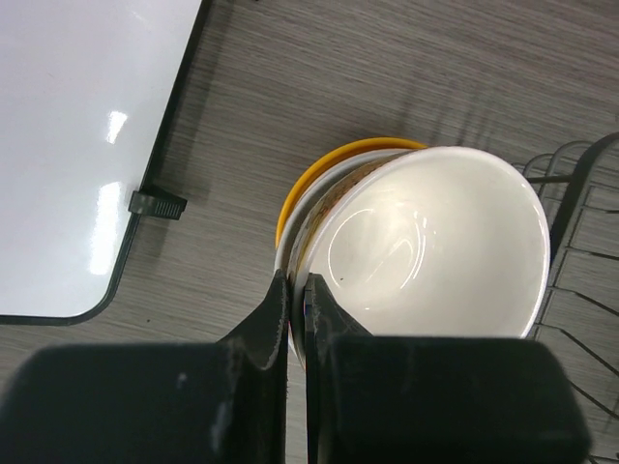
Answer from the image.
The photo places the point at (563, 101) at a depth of 0.26 m.
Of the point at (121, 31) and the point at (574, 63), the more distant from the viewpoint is the point at (574, 63).
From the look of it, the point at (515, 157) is 0.27 m from the camera.
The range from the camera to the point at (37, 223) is 0.20 m.
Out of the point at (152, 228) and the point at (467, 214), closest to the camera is the point at (467, 214).
